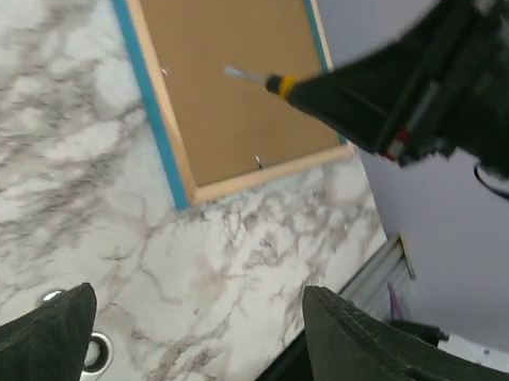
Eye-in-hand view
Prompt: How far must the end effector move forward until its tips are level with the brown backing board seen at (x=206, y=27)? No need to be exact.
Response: 39 centimeters

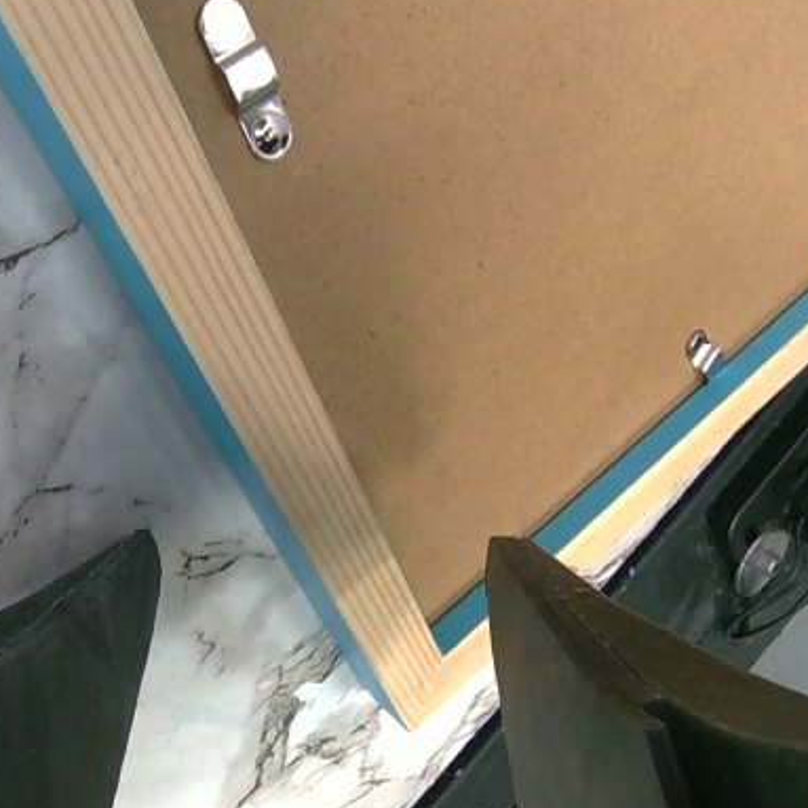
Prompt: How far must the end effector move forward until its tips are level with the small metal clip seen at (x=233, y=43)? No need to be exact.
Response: 4 centimeters

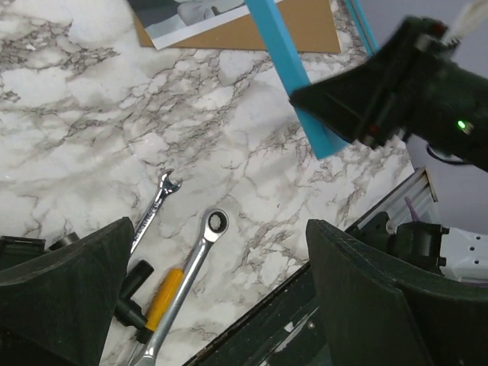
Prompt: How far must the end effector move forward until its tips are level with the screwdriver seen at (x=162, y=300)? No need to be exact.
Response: 5 centimeters

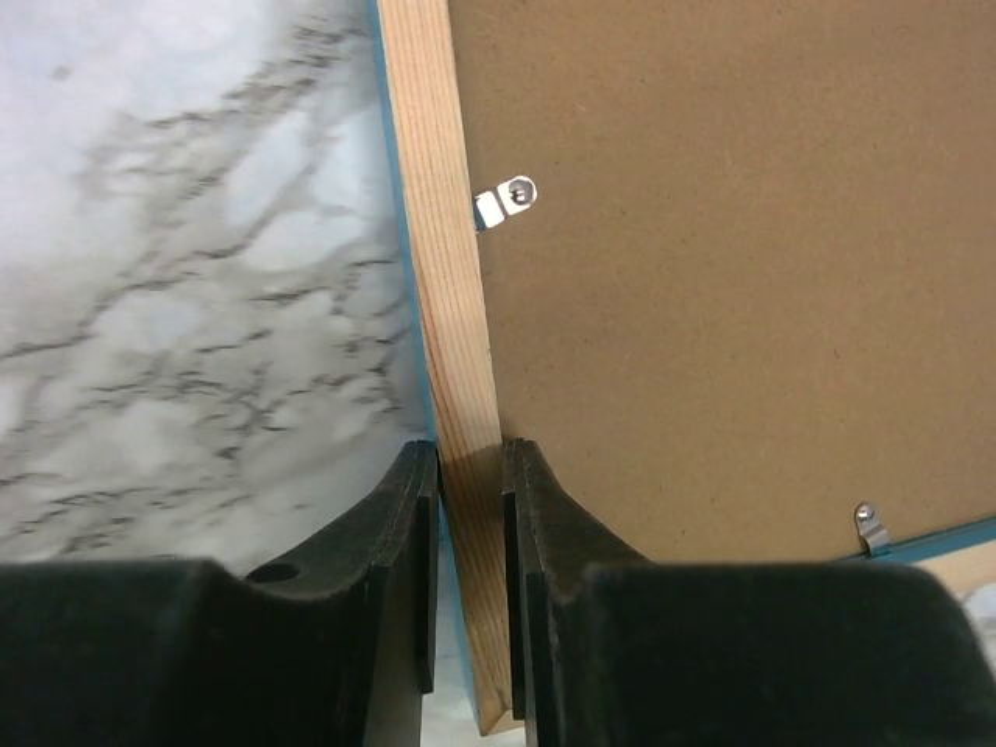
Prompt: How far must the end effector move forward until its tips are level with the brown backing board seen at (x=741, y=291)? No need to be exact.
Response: 4 centimeters

